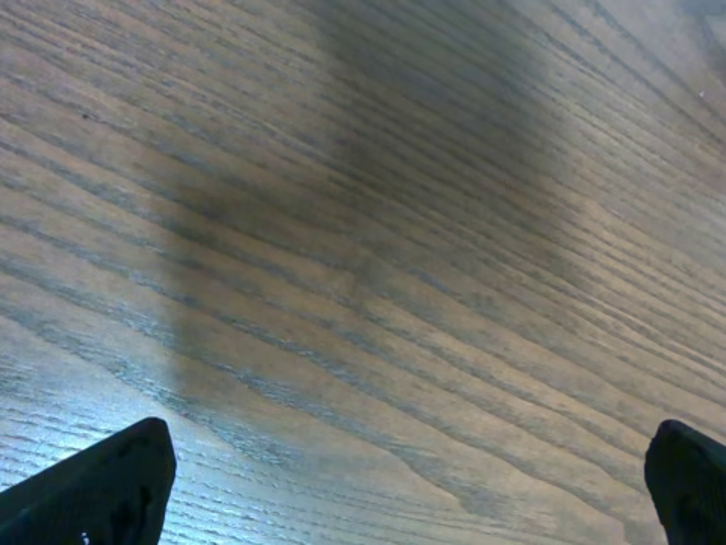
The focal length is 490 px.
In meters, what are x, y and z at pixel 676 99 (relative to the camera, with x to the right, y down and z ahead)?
(0.146, -0.081, 0.215)

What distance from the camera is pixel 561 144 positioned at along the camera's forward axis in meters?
0.200

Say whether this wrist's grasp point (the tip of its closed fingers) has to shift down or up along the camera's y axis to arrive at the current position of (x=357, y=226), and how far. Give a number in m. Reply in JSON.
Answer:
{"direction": "up", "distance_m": 0.050}

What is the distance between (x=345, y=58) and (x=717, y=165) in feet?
0.599

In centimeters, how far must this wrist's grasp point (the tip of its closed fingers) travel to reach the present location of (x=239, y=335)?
8.9

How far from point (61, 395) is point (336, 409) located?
3.33 inches

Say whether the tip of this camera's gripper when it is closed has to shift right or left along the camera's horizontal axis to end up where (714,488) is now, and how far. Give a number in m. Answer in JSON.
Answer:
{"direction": "right", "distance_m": 0.046}

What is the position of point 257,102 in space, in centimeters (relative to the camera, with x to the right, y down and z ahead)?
(-3.6, -5.8, 17.2)

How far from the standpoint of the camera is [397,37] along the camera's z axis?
18.5 cm

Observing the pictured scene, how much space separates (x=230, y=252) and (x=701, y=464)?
0.142 metres

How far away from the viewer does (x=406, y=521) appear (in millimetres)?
179

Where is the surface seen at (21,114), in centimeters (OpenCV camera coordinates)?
(-10.2, -4.8, 15.7)

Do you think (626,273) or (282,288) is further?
(626,273)

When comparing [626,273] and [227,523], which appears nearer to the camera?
[227,523]

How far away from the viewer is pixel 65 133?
15.9 centimetres

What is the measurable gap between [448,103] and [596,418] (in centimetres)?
14.4

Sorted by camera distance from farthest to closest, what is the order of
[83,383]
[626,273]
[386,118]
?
[626,273], [386,118], [83,383]

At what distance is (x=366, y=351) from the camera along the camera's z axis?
178 millimetres

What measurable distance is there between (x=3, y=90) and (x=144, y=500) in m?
0.134

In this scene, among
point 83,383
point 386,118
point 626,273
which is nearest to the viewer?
point 83,383

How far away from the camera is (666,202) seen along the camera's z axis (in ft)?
0.693

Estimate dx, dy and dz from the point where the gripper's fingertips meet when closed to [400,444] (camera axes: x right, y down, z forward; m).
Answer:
(0.006, 0.029, 0.084)

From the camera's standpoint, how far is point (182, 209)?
0.544 feet

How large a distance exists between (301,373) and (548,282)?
4.11 inches

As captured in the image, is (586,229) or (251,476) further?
(586,229)

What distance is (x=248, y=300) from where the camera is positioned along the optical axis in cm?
16.9

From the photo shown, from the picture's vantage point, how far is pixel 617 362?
0.663 ft
